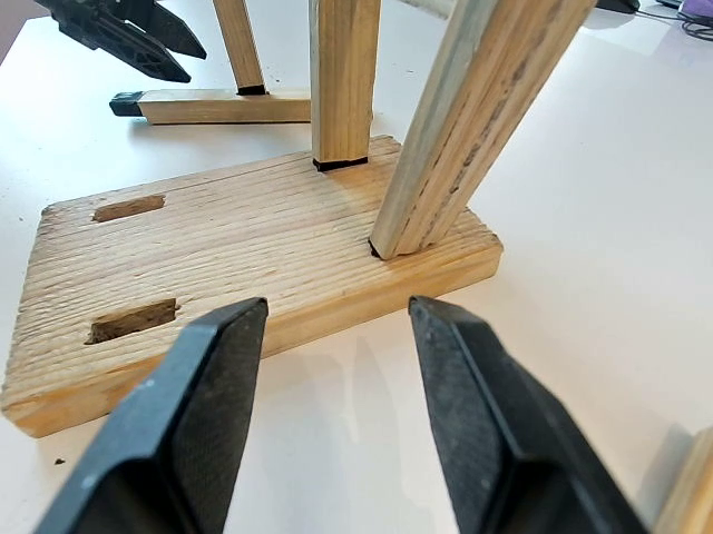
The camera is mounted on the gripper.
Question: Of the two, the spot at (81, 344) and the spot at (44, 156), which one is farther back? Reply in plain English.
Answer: Comparing the spot at (81, 344) with the spot at (44, 156), the object at greater depth is the spot at (44, 156).

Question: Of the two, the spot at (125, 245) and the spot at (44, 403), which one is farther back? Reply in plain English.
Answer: Comparing the spot at (125, 245) with the spot at (44, 403), the object at greater depth is the spot at (125, 245).

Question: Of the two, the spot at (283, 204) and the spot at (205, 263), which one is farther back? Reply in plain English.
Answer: Comparing the spot at (283, 204) with the spot at (205, 263), the object at greater depth is the spot at (283, 204).

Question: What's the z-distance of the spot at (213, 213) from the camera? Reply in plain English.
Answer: The depth of the spot at (213, 213) is 0.193 meters.

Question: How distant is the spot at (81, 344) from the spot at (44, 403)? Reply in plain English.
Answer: The segment joining the spot at (44, 403) and the spot at (81, 344) has a length of 0.025 meters.

